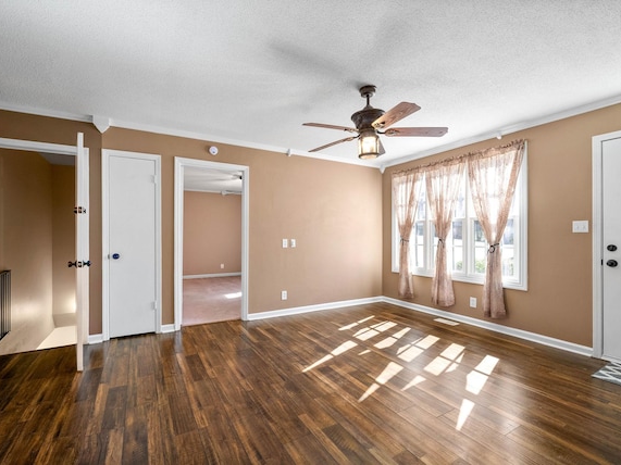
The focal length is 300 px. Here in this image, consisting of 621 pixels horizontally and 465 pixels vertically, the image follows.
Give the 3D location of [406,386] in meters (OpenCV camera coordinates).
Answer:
(0.78, 1.26, 2.52)

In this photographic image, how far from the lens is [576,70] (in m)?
2.51

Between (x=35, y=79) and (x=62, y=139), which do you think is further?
(x=62, y=139)

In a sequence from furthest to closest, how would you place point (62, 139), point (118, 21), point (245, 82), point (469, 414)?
point (62, 139)
point (245, 82)
point (469, 414)
point (118, 21)

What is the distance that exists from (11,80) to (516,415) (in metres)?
4.76

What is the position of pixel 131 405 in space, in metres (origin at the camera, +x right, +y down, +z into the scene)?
(-1.31, 1.26, 2.15)

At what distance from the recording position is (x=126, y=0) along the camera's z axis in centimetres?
165

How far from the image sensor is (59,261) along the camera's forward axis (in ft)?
17.4

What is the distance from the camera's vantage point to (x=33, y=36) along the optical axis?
193cm

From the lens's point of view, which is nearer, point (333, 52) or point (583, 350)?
point (333, 52)

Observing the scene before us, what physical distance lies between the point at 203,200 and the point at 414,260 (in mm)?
6251

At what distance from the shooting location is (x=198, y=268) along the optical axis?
864 cm

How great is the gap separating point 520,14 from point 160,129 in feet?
12.0

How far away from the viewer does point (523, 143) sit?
3700 mm

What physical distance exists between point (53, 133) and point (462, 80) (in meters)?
4.15

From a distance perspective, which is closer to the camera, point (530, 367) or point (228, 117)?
point (530, 367)

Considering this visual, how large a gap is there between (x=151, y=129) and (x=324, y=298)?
351 centimetres

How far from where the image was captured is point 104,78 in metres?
2.52

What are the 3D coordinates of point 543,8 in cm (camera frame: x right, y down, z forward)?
(135, -131, 182)

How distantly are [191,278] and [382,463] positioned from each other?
769 cm

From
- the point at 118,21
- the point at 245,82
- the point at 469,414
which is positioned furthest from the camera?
the point at 245,82

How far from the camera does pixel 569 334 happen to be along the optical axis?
11.0ft

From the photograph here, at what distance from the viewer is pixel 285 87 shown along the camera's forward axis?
271cm
